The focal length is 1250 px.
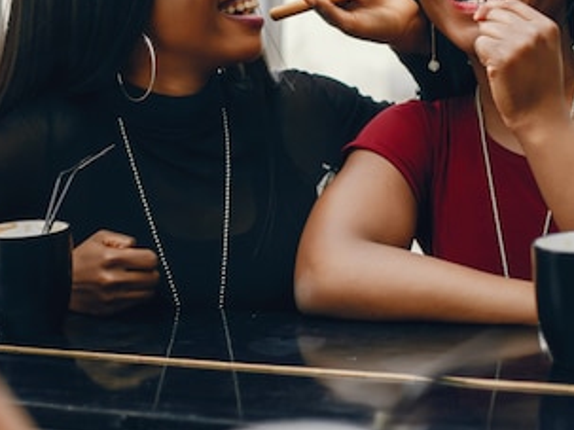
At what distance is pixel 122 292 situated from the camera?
1522 mm

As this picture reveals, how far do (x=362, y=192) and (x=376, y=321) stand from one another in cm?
27

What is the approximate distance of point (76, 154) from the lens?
180 cm

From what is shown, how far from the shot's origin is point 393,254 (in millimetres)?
1525

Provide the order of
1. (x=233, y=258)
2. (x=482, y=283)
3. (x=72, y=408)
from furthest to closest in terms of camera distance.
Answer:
(x=233, y=258) → (x=482, y=283) → (x=72, y=408)

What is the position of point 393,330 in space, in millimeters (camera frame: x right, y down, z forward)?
(117, 128, 1415)

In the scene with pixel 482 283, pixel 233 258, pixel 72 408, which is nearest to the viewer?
pixel 72 408

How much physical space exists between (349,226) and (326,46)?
2976mm

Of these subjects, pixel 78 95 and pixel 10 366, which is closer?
pixel 10 366

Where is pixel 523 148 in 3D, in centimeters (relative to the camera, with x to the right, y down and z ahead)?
(29, -8, 159)

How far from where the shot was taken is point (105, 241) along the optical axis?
1.57 m

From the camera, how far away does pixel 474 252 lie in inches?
68.6

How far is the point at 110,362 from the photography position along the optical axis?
4.34ft

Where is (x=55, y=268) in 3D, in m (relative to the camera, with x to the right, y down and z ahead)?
(-0.26, 0.06, 1.39)

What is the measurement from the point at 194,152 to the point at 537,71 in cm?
56

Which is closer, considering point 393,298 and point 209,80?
point 393,298

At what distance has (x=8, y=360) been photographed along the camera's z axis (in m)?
1.35

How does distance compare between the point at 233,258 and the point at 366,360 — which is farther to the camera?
the point at 233,258

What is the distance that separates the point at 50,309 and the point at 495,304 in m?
0.50

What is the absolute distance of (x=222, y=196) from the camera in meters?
1.84

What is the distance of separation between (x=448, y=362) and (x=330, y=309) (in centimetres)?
25

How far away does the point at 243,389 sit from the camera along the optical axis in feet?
3.98

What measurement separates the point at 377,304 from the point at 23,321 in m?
0.41
